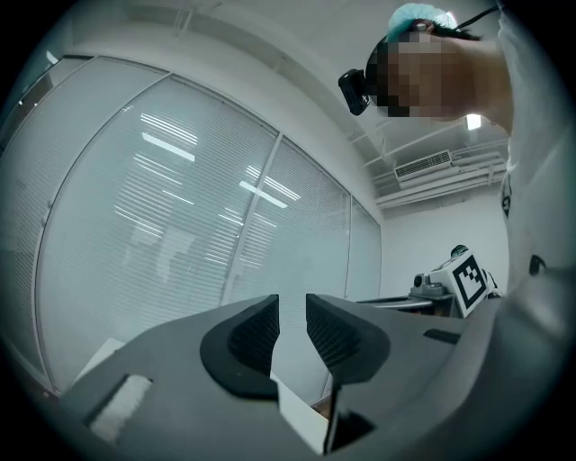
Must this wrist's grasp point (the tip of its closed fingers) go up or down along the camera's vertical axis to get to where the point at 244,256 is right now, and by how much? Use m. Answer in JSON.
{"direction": "down", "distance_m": 0.090}

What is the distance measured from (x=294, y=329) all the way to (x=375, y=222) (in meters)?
1.952

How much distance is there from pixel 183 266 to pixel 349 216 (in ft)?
5.017

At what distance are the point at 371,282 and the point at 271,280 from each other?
4.942 ft

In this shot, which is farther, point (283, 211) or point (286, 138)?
point (286, 138)

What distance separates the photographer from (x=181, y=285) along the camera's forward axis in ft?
1.677

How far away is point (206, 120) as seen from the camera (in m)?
0.664

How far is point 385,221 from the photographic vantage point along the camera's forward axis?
216.8 centimetres

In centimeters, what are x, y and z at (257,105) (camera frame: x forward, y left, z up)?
(89.8, 26.1, 105.4)

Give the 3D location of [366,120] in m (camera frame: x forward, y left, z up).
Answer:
(1.415, -1.075, 1.517)

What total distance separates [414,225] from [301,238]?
85.89 inches

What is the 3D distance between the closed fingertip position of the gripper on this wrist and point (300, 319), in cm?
94.5

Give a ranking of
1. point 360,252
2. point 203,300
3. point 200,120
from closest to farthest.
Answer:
point 203,300 < point 200,120 < point 360,252

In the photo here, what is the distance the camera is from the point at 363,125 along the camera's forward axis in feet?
4.902

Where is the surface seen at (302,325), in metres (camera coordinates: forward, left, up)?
(0.857, -0.102, -0.687)

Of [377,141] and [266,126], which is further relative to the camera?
[377,141]

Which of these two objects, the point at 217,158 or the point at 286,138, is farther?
the point at 286,138

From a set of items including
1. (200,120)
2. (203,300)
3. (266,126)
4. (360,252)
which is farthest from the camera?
(360,252)

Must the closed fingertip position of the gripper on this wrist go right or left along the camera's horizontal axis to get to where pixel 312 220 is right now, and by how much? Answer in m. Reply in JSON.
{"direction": "right", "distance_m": 0.187}

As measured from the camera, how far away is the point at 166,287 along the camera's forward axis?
46.8cm

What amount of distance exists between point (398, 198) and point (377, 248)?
36.56 inches

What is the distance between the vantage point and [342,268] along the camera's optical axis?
1214 mm

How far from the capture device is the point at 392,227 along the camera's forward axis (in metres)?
2.045

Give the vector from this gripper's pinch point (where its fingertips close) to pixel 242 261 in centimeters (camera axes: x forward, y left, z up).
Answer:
(59.5, 25.8, -11.8)

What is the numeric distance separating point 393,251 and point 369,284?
82.1 centimetres

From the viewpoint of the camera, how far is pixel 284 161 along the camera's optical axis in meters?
1.011

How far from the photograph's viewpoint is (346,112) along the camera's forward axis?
150.9 centimetres
